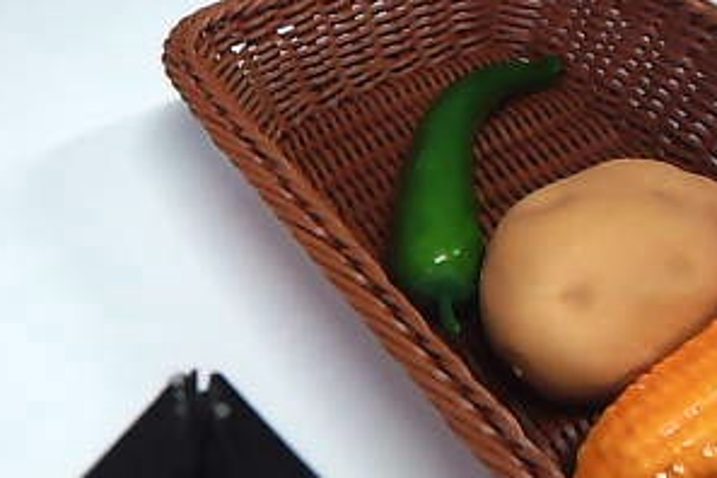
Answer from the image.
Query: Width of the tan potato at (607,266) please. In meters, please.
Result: Roughly 0.061 meters.
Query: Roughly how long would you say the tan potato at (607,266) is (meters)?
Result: Roughly 0.087 meters.
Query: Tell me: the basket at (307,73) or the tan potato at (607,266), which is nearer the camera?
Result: The tan potato.
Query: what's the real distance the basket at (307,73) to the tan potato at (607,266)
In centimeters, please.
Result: Roughly 17.9 centimeters.
